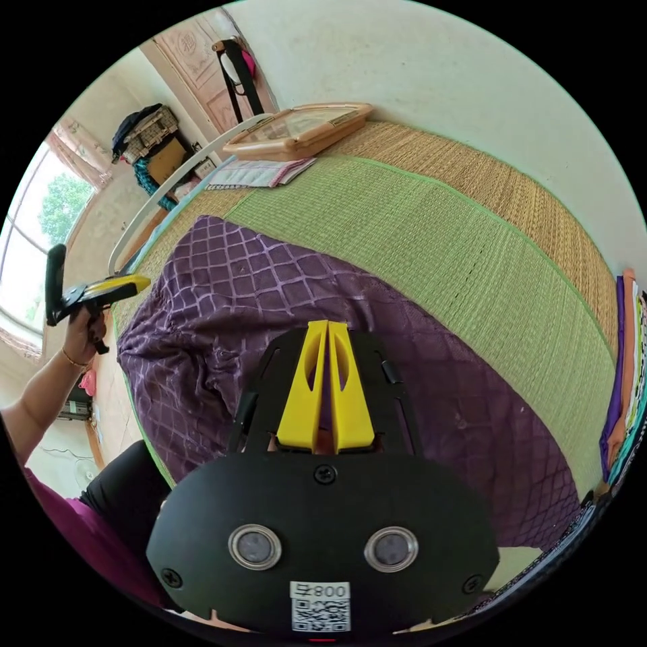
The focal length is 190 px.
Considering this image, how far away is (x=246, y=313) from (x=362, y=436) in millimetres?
226

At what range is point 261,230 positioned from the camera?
0.322 meters

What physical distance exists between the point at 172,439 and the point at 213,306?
0.229 metres

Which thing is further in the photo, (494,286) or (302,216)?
(302,216)

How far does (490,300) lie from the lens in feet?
0.657

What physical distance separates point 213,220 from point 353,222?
296 millimetres

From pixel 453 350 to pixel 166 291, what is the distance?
1.578ft

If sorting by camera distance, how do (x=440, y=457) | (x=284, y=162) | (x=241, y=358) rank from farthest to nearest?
(x=284, y=162) > (x=241, y=358) > (x=440, y=457)

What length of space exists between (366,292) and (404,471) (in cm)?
20.5

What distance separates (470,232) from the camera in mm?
227

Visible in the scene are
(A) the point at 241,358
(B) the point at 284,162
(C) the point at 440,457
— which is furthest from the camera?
(B) the point at 284,162

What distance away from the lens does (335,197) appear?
0.996 ft

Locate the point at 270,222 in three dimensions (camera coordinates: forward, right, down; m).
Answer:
(0.322, -0.106, -0.205)

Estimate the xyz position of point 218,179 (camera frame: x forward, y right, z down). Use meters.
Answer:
(0.432, -0.342, -0.473)

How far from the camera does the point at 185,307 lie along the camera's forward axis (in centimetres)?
26.3

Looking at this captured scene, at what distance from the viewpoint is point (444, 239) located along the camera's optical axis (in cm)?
23.5

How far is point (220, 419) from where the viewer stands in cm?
21.2

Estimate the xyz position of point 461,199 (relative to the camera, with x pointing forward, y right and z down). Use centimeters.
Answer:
(24.3, 24.5, -23.3)

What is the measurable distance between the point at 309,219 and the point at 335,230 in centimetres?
5.9

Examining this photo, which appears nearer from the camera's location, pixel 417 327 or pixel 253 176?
pixel 417 327

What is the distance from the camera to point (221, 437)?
204mm

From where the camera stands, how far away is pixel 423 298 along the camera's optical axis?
0.224 m
